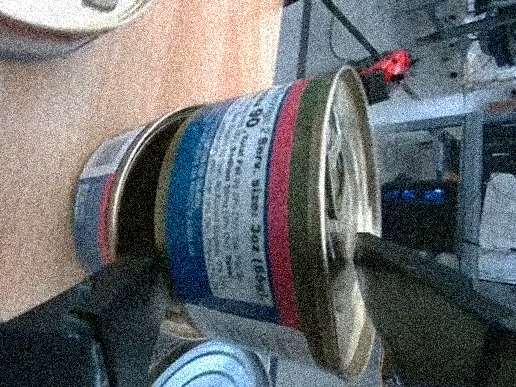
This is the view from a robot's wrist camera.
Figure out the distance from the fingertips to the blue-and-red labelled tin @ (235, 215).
Approx. 27 mm
